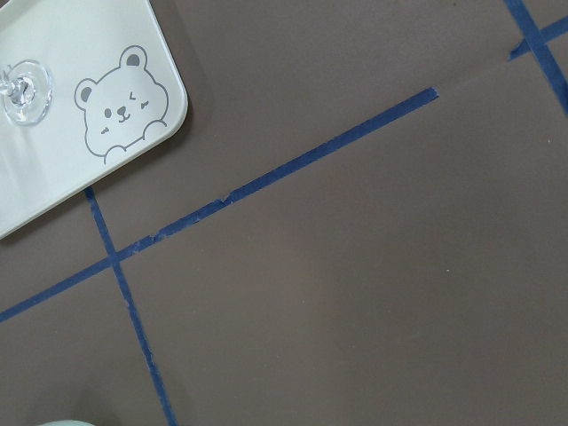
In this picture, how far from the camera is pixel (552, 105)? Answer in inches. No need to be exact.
11 in
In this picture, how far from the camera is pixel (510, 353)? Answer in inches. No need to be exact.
11 in
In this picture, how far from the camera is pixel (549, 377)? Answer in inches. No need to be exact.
11 in
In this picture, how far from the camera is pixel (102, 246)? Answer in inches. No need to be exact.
16 in
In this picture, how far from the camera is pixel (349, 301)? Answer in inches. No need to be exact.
13 in
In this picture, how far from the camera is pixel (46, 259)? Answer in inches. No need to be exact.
17 in
